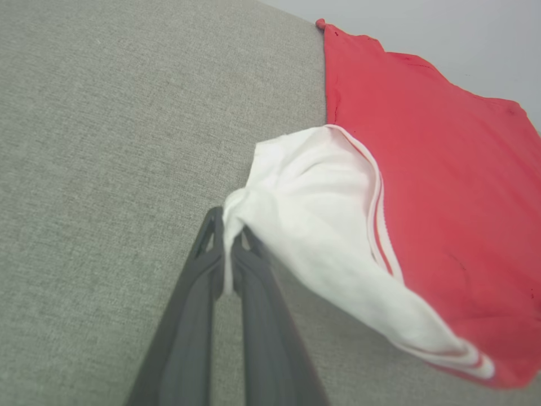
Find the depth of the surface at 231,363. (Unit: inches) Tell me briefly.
The camera is 5.3 in from the surface at 231,363.
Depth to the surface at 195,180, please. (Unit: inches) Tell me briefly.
Somewhere near 6.6 in.
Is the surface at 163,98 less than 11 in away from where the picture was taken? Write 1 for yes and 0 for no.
1
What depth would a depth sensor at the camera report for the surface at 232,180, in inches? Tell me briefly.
I'd say 6.9 in.
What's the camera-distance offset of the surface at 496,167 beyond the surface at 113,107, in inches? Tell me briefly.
That's about 5.1 in.
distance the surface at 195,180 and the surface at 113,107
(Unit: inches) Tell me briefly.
They're about 3.0 in apart.
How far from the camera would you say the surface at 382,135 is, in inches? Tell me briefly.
Estimated at 10.3 in.
